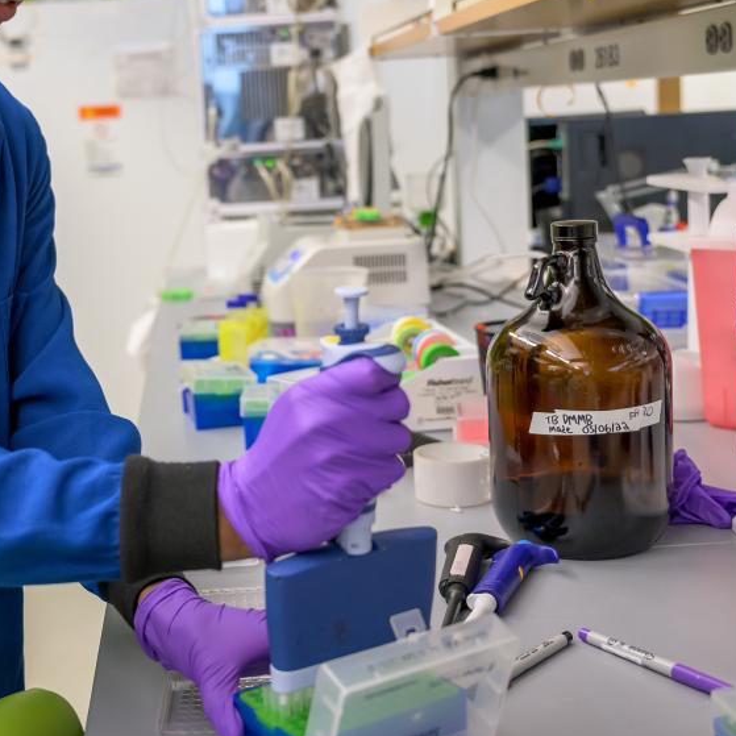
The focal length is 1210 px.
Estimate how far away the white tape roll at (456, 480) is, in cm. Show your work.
Edges: (413, 475), (489, 475)
Actual size across the view: about 9.2 cm
Size in the image = 489 - 413 = 76 px
Distance from the camera = focal length * actual size / size in the image = 1210 * 9.2 / 76 = 146.5 cm
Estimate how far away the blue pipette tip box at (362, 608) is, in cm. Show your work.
Edges: (265, 619), (435, 572)
Actual size across the view: about 12.5 cm
Size in the image = sqrt((435 - 265)^2 + (619 - 572)^2) = 176 px
Distance from the camera = focal length * actual size / size in the image = 1210 * 12.5 / 176 = 85.9 cm
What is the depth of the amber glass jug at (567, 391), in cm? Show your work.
Edges: (578, 220), (578, 561)
Actual size across the view: about 34.4 cm
Size in the image = 561 - 220 = 341 px
Distance from the camera = focal length * actual size / size in the image = 1210 * 34.4 / 341 = 122.1 cm
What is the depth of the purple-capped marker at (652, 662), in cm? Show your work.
Edges: (575, 631), (722, 690)
Actual size across the view: about 13.0 cm
Size in the image = sqrt((722 - 575)^2 + (690 - 631)^2) = 158 px
Distance from the camera = focal length * actual size / size in the image = 1210 * 13.0 / 158 = 99.6 cm
